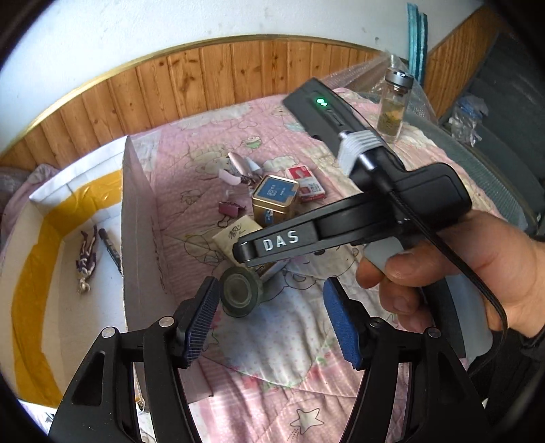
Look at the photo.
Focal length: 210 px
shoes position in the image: Not found.
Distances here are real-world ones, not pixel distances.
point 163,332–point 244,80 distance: 683 mm.
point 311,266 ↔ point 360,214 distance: 146 mm.
